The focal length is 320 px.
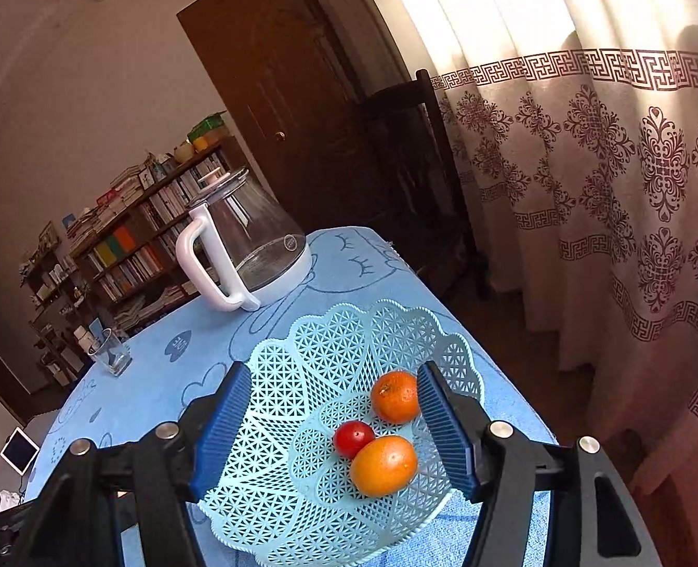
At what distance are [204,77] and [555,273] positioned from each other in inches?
82.64

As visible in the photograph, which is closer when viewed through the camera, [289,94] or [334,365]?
[334,365]

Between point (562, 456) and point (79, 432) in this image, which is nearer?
point (562, 456)

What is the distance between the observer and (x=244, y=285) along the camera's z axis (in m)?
0.438

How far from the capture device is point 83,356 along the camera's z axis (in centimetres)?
169.5

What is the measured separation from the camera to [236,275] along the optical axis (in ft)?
1.396

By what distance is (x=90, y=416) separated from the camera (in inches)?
15.76

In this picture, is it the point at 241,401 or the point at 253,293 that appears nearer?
the point at 241,401

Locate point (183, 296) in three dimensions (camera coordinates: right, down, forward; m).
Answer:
(-1.169, 0.091, 2.046)

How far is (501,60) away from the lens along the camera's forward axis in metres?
0.535

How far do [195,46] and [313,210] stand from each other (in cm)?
140.4

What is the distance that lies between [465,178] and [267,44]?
1477mm

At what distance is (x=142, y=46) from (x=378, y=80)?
1640 millimetres

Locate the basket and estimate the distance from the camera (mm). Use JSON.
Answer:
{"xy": [282, 404], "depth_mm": 272}

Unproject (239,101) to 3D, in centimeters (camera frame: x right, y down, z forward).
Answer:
(-66.4, -113.6, 166.5)

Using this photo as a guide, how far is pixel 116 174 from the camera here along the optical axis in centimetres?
173.0

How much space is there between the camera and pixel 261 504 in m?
0.186

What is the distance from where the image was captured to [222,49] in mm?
1476
